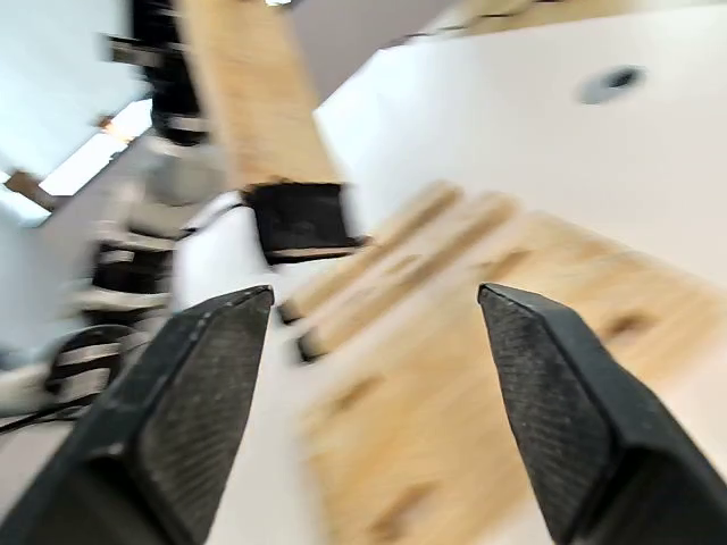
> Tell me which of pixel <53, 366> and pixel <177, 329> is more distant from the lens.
Pixel <53, 366>.
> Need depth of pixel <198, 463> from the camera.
0.064 metres.
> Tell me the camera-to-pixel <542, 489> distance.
0.069 metres.
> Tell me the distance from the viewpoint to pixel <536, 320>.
0.068 metres.
